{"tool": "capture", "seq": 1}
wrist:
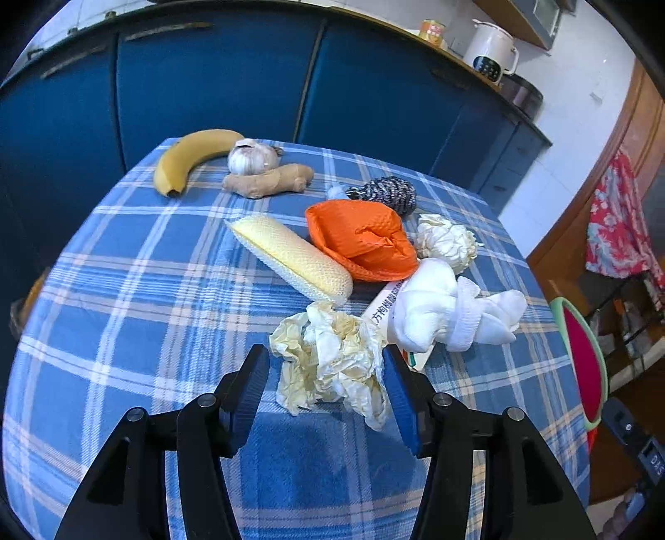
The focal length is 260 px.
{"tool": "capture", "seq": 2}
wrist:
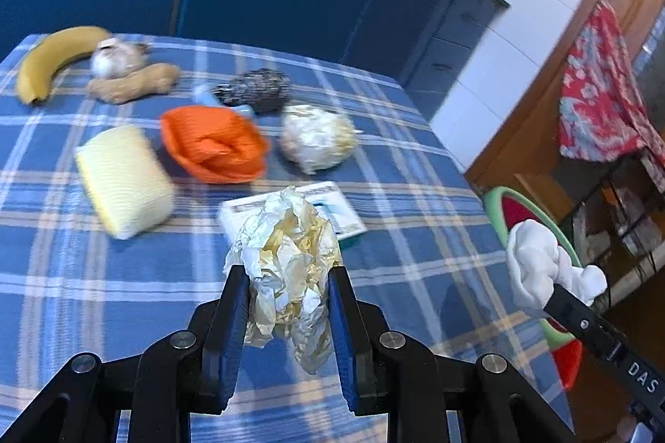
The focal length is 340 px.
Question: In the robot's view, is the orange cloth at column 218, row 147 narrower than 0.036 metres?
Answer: No

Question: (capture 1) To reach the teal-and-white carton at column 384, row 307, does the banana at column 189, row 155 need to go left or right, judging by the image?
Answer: right

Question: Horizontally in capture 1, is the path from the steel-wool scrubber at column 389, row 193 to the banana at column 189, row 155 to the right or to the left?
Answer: left

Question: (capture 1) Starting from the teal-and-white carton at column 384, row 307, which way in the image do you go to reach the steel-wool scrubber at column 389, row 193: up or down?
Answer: up

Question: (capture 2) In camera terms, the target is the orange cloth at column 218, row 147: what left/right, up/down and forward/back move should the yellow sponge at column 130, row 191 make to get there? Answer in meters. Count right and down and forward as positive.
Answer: +0.054, -0.026, +0.009

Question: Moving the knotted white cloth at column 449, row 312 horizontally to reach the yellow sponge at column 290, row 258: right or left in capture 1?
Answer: left

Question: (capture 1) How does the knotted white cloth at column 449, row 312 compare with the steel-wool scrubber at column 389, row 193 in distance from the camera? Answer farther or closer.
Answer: closer

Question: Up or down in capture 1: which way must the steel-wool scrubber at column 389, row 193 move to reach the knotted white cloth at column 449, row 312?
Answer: down

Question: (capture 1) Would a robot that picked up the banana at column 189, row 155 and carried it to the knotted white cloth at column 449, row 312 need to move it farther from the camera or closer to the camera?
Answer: closer

